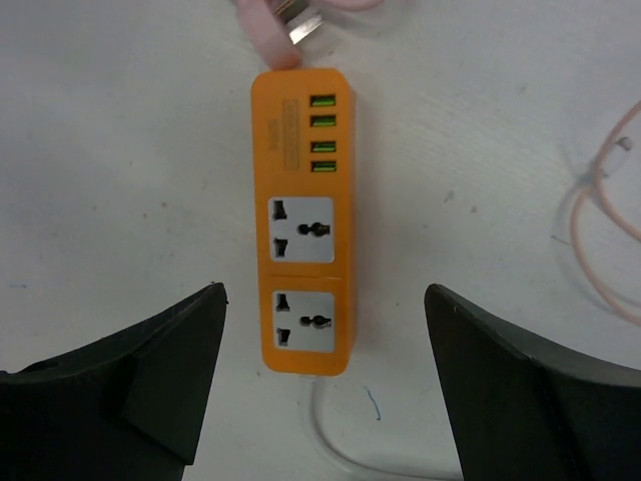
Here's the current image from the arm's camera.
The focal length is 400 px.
jaw tips to the socket at [301, 220] forward along the tool axis (millimetres) ... 57
the socket at [301, 220] horizontal side vs hand ... left
